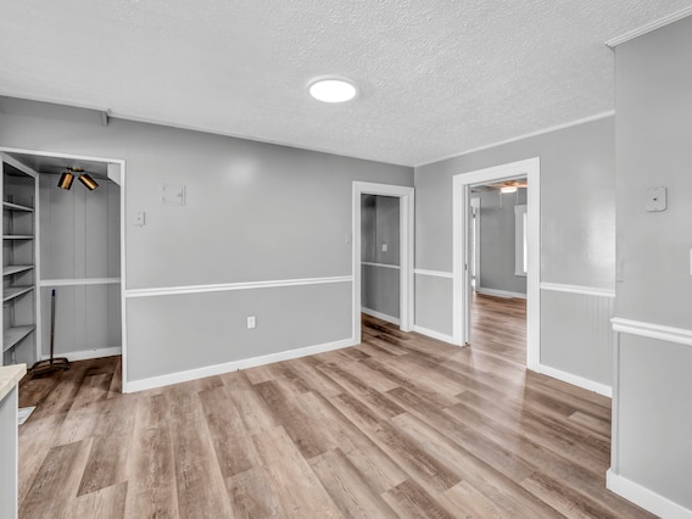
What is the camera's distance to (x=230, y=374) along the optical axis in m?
3.26

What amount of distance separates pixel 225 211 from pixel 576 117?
11.1 feet

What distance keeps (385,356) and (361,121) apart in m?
2.56

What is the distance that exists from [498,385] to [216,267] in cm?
297

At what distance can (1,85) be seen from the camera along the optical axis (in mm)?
2266

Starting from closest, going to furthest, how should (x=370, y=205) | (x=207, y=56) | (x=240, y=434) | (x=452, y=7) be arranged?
(x=452, y=7), (x=207, y=56), (x=240, y=434), (x=370, y=205)

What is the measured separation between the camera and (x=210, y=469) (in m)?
1.91

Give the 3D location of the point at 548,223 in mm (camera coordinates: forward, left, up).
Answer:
(3040, -1984, 351)

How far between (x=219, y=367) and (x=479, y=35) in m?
3.41

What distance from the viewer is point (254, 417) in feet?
8.11

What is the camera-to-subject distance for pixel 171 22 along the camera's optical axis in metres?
1.58

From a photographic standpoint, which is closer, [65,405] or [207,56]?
[207,56]

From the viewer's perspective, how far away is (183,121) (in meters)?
2.89

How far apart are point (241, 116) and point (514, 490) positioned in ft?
10.7

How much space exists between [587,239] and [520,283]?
4.85 metres

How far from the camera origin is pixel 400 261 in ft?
15.7

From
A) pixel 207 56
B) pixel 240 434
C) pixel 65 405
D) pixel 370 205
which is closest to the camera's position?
pixel 207 56

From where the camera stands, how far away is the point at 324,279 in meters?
3.91

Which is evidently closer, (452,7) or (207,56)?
(452,7)

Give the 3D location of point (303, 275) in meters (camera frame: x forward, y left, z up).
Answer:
(3.77, 0.49, -0.20)

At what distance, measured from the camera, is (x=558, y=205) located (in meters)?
2.97

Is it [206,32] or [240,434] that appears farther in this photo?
[240,434]

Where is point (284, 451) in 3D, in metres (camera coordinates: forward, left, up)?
(2.06, 0.39, -1.24)
